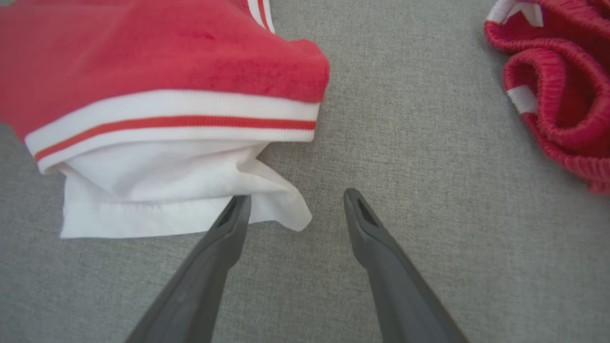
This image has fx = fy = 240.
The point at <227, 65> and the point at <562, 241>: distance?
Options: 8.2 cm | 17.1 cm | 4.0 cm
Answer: 17.1 cm
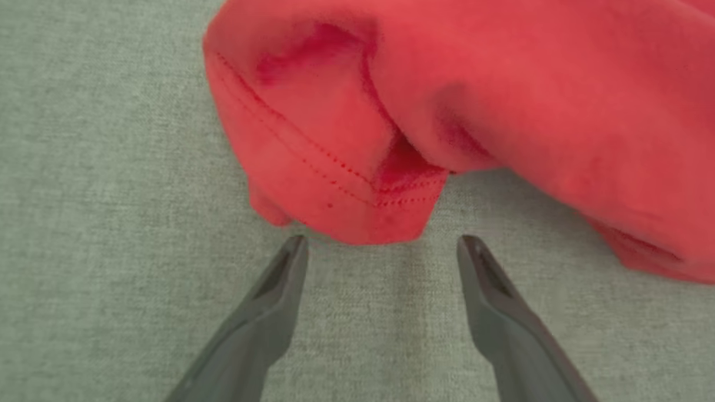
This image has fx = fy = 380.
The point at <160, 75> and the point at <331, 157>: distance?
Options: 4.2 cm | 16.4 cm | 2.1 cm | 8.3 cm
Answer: 8.3 cm
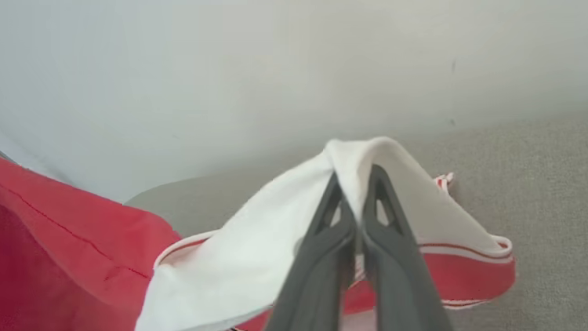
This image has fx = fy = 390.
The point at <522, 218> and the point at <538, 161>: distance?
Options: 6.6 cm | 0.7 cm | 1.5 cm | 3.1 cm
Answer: 6.6 cm
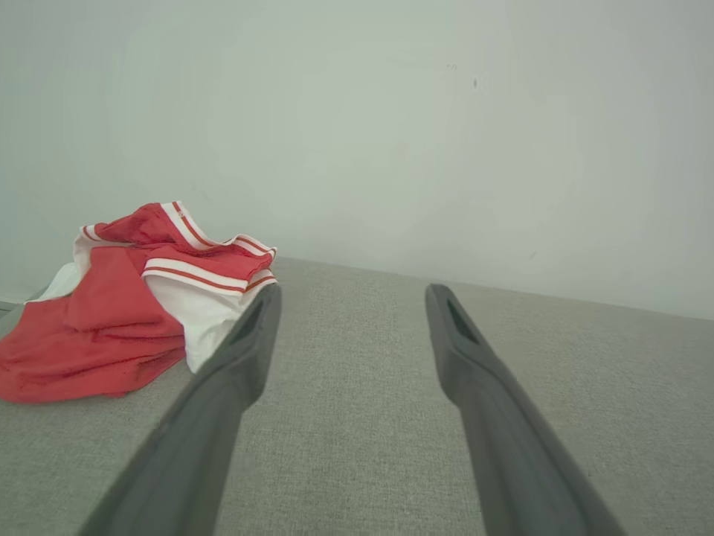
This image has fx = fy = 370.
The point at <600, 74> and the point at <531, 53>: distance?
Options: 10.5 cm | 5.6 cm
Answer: 10.5 cm
